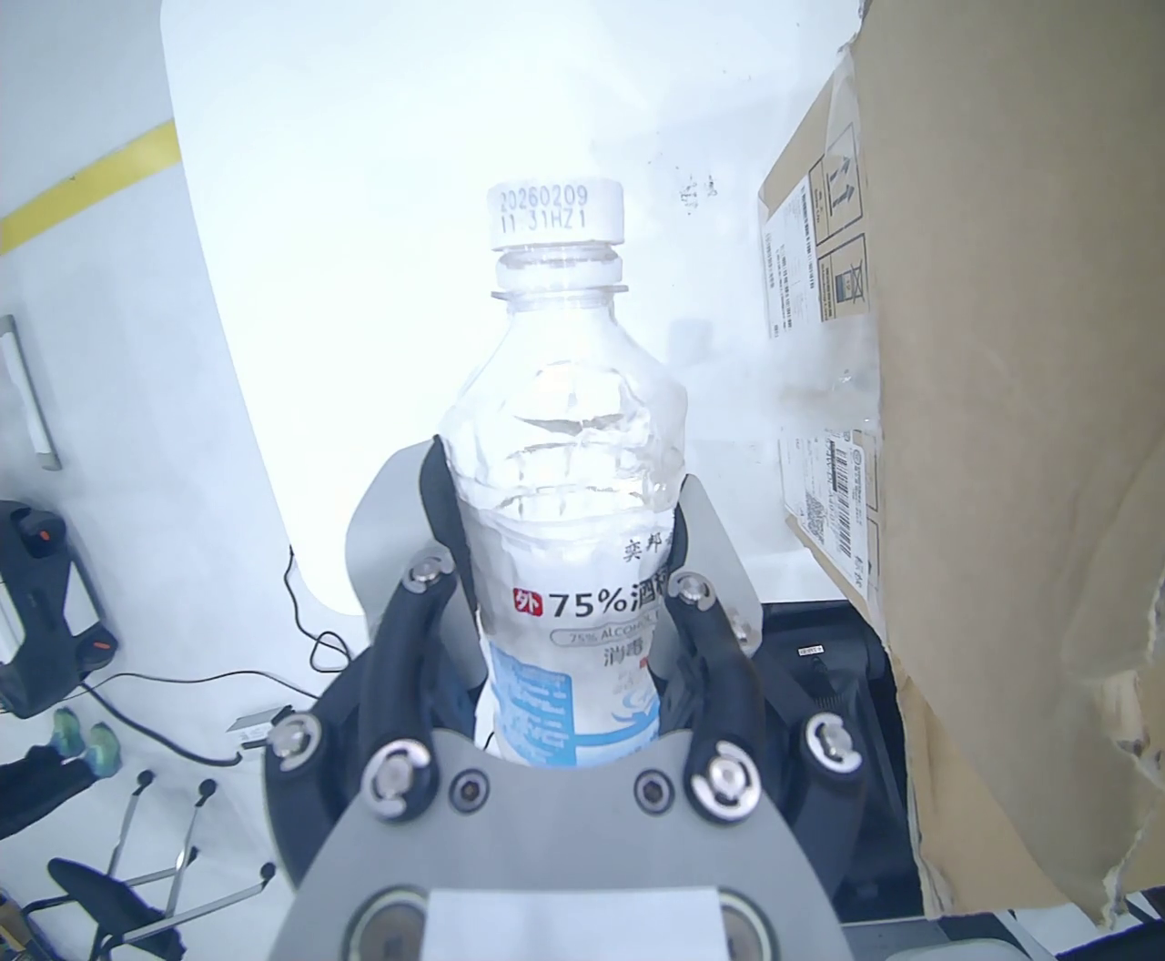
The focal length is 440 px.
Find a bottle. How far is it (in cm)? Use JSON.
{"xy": [564, 408], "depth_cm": 9.2}
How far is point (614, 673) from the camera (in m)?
0.119
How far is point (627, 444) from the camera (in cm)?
9.6
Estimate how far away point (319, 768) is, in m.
0.064
